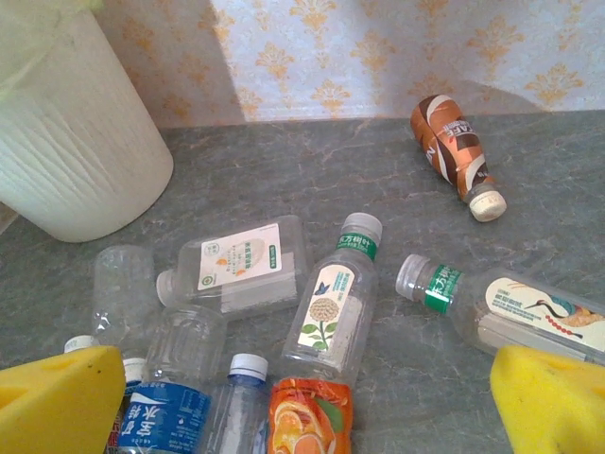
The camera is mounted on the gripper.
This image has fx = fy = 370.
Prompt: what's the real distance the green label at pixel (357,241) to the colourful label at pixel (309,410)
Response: Somewhere around 6.2 inches.

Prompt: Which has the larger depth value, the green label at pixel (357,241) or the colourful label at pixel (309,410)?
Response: The green label is further away.

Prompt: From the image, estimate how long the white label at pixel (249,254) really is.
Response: I'd put the white label at pixel (249,254) at 3.4 inches.

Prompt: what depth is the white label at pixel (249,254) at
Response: Somewhere near 14.7 inches.

